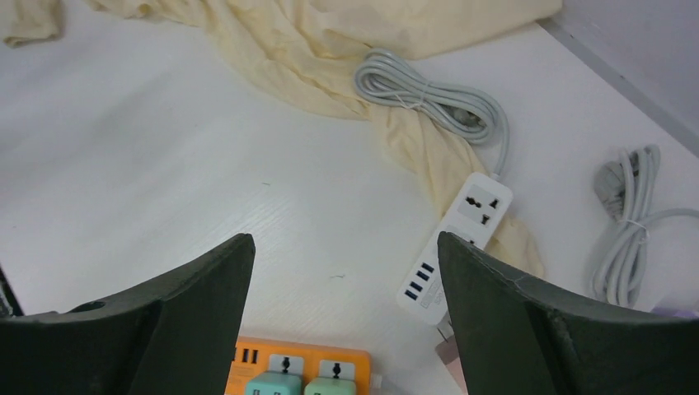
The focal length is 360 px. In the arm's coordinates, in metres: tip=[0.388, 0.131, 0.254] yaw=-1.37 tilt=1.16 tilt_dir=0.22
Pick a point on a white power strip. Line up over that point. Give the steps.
White power strip: at (476, 211)
Spot straight below the gripper: (358, 274)
Error right in the image ≈ 0.120 m
Error up in the image ≈ 0.058 m
Image right, in the arm's axes = (cos(yaw), sin(yaw)) = (cos(-1.37), sin(-1.37)) = (0.199, -0.980)
Image up, in the arm's axes = (-sin(yaw), cos(yaw)) = (0.980, 0.199)
Move = error right * image right + error up * image up = 0.120 * (0.199, -0.980) + 0.058 * (0.980, 0.199) = (0.081, -0.106) m
New position = tip + move = (0.388, 0.131) + (0.081, -0.106) = (0.469, 0.025) m
Distance to move = sqrt(0.081^2 + (-0.106)^2) = 0.133 m
Lined up already (within 0.02 m)? 0.133 >= 0.02, so no
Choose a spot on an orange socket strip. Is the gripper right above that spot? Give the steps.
Orange socket strip: at (255, 347)
Spot straight below the gripper: (358, 274)
Error right in the image ≈ -0.100 m
Error up in the image ≈ -0.071 m
Image right, in the arm's axes = (cos(yaw), sin(yaw)) = (cos(-1.37), sin(-1.37)) = (0.199, -0.980)
Image up, in the arm's axes = (-sin(yaw), cos(yaw)) = (0.980, 0.199)
Move = error right * image right + error up * image up = -0.100 * (0.199, -0.980) + (-0.071) * (0.980, 0.199) = (-0.089, 0.084) m
New position = tip + move = (0.388, 0.131) + (-0.089, 0.084) = (0.299, 0.215) m
Distance to move = sqrt((-0.089)^2 + 0.084^2) = 0.122 m
Lined up (within 0.02 m)? 0.122 >= 0.02, so no
